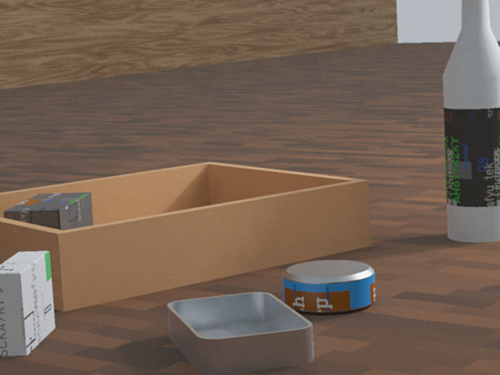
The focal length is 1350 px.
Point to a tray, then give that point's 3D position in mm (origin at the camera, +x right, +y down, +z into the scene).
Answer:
[239,323], at (-9, 120, 1190)

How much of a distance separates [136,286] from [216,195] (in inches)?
16.12

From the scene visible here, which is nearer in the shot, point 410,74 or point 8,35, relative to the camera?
point 410,74

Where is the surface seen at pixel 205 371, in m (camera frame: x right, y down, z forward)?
(-0.035, 0.143, 1.046)

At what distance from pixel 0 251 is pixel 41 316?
0.705 feet

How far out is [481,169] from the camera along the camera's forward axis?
1.50 m

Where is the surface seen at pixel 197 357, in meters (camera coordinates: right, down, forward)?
(-0.041, 0.133, 1.056)

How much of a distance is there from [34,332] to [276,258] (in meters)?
0.36

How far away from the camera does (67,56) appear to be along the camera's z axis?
482.6 cm

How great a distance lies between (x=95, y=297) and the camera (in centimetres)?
130.2

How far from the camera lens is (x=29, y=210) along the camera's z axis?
1427mm

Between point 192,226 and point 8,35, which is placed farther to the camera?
point 8,35

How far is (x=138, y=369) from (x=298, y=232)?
0.42 m

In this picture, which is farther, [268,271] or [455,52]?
[455,52]

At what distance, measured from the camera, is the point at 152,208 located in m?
1.68

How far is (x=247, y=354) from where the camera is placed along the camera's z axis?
104.5 cm

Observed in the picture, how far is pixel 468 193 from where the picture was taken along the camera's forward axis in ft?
4.95

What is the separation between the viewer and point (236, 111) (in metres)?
3.30
